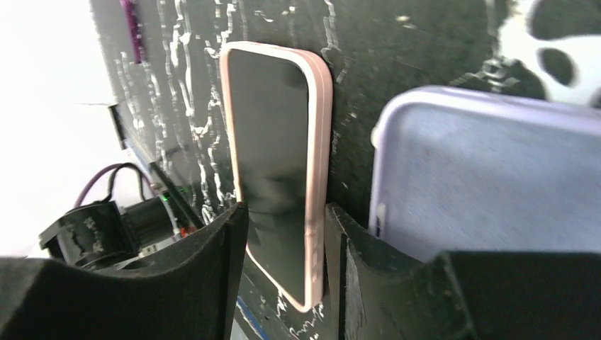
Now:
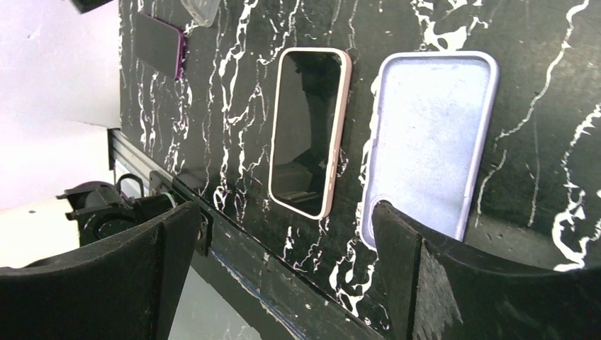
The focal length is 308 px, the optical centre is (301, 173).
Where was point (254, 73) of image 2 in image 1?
[206, 69]
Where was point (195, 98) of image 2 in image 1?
[160, 90]
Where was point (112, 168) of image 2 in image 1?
[124, 147]
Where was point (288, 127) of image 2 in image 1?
[252, 170]
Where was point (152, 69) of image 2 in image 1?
[119, 44]
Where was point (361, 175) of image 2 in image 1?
hidden
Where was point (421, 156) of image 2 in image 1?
hidden
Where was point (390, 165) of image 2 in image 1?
hidden
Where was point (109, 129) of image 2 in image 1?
[111, 107]
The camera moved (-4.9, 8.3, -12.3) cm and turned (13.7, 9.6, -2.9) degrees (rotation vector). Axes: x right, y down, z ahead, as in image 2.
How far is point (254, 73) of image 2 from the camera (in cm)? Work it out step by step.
Match in image 1: (206, 69)
Lens distortion: small
Corrected for the turn = (206, 69) rotated by (-13.7, -9.6, 2.9) degrees = (156, 136)
Parallax in x = 156 - 254 = -98 px
Pixels from centre = 156 - 301 = -145 px
Depth = (focal length * move right - pixels from centre * move ahead) / parallax = (308 * (-4.9) - (-145) * (-12.3)) / (-98) = (-1509.2 - 1783.5) / (-98) = -3292.7 / (-98) = 33.6 cm
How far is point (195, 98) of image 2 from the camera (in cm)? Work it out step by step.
Match in image 1: (160, 90)
Lens distortion: small
Corrected for the turn = (160, 90) rotated by (-13.7, -9.6, 2.9) degrees = (102, 153)
Parallax in x = 102 - 195 = -93 px
Pixels from centre = 102 - 301 = -199 px
Depth = (focal length * move right - pixels from centre * move ahead) / parallax = (308 * (-4.9) - (-199) * (-12.3)) / (-93) = (-1509.2 - 2447.7) / (-93) = -3956.9 / (-93) = 42.5 cm
